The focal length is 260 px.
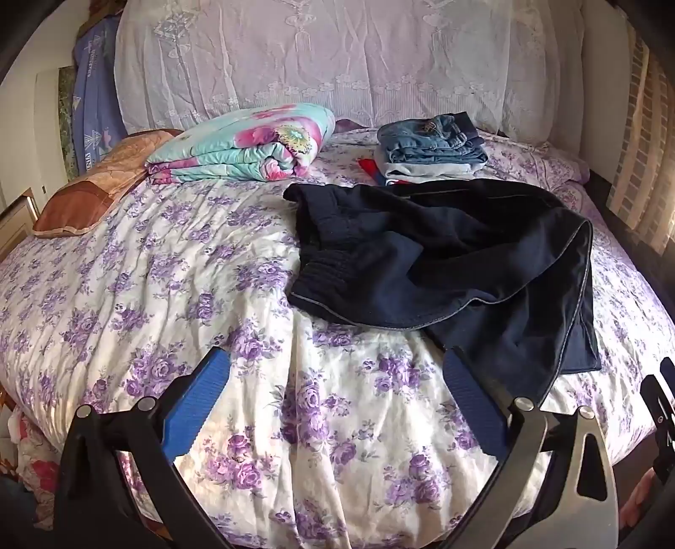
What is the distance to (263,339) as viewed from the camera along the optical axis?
220 millimetres

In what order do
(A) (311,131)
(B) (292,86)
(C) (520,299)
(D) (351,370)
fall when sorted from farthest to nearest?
1. (B) (292,86)
2. (A) (311,131)
3. (C) (520,299)
4. (D) (351,370)

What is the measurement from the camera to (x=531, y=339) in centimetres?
22.9

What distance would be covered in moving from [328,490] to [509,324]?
23.9cm

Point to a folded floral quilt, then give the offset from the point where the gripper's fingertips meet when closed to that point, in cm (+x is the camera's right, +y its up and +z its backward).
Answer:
(249, 146), offset (-18.4, 31.8, -35.7)

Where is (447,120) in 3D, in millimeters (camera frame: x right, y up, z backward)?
(260, 365, -481)

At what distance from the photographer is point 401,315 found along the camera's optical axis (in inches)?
9.75

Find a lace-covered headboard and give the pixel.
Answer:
(338, 55)

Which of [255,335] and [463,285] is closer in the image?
[255,335]

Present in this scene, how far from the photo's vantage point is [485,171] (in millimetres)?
646

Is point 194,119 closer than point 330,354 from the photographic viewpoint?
No

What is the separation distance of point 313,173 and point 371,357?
437 mm

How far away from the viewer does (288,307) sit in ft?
0.86

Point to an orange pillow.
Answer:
(97, 186)

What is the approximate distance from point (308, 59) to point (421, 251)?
2.526ft

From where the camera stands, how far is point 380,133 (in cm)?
54.3

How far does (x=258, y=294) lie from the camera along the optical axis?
25.8 cm

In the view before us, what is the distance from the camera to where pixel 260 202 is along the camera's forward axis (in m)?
0.42

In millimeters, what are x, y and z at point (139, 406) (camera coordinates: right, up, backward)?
(-65, -43, -60)

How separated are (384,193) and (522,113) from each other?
78.8 centimetres
